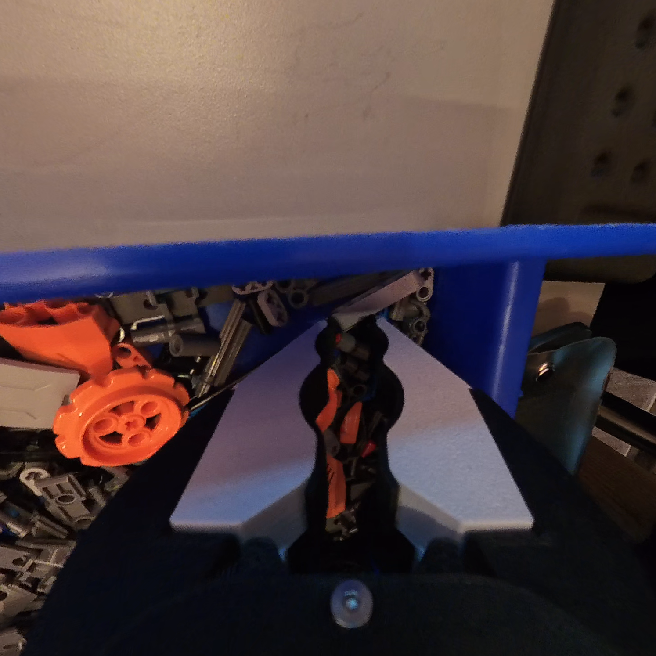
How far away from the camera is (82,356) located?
0.119m

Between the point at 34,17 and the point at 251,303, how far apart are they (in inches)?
3.71

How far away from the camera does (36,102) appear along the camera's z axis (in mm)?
115

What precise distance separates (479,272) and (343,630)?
0.384 feet

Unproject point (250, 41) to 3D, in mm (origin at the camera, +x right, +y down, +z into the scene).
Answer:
(-23, -89, 122)

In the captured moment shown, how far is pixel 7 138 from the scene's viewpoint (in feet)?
0.381

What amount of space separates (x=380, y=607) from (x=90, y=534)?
2.02 inches

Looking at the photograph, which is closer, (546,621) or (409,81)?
(546,621)

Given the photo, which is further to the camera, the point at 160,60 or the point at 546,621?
the point at 160,60

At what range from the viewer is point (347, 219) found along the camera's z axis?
14.7 centimetres

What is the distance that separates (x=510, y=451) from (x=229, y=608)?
0.060m

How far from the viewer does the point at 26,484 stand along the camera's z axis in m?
0.127

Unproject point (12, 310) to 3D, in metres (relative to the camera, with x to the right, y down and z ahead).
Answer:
(-0.090, -0.004, 0.111)

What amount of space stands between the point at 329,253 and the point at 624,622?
66 mm

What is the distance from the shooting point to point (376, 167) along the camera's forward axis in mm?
144

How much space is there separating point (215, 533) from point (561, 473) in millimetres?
68

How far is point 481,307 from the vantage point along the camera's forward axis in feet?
0.421

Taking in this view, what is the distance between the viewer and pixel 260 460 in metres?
0.074

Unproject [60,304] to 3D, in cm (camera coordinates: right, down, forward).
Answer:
(-8.0, -0.6, 11.6)

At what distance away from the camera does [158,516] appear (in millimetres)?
64
